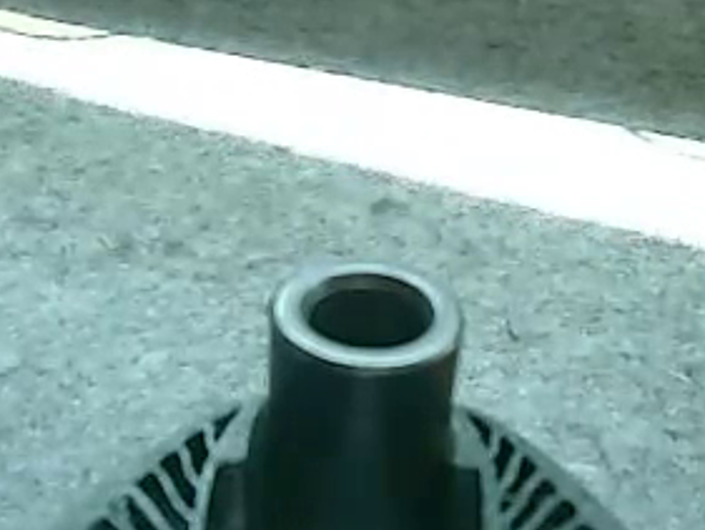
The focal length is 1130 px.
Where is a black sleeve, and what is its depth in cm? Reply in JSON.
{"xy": [357, 440], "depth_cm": 11.0}
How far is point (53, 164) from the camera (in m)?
0.36
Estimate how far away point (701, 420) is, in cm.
27.8
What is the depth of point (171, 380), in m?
0.29
